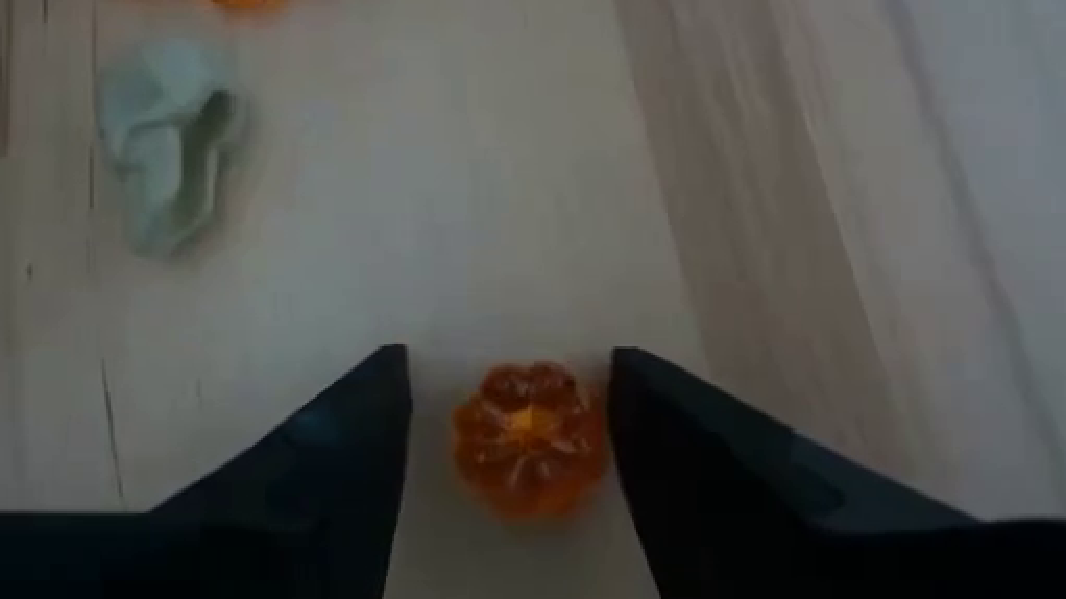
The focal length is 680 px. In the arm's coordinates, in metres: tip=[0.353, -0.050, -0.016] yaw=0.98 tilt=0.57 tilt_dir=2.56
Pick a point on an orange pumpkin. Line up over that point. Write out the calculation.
Orange pumpkin: at (528, 433)
Spot straight below the gripper: (506, 373)
Gap right in the image ≈ 0.001 m
Gap up in the image ≈ -0.009 m
Image right, in the arm's axes = (cos(yaw), sin(yaw)) = (cos(0.98), sin(0.98)) = (0.557, 0.830)
Image up, in the arm's axes = (-sin(yaw), cos(yaw)) = (-0.830, 0.557)
Move = gap right · image right + gap up · image up = 0.001 · (0.557, 0.830) + (-0.009) · (-0.830, 0.557) = (0.008, -0.004) m
Target = tip + move = (0.353, -0.050) + (0.008, -0.004) = (0.361, -0.054) m
Length of the move = √(0.008² + (-0.004)²) = 0.009 m
Lined up already (within 0.02 m)? 0.009 < 0.02, so yes
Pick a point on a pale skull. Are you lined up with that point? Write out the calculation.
Pale skull: at (167, 142)
Spot straight below the gripper: (506, 373)
Gap right in the image ≈ -0.052 m
Gap up in the image ≈ 0.034 m
Image right, in the arm's axes = (cos(yaw), sin(yaw)) = (cos(0.98), sin(0.98)) = (0.557, 0.830)
Image up, in the arm's axes = (-sin(yaw), cos(yaw)) = (-0.830, 0.557)
Move = gap right · image right + gap up · image up = -0.052 · (0.557, 0.830) + 0.034 · (-0.830, 0.557) = (-0.057, -0.024) m
Target = tip + move = (0.353, -0.050) + (-0.057, -0.024) = (0.296, -0.074) m
Length of the move = √((-0.057)² + (-0.024)²) = 0.062 m
Lined up (within 0.02 m)? 0.062 ≥ 0.02, so no
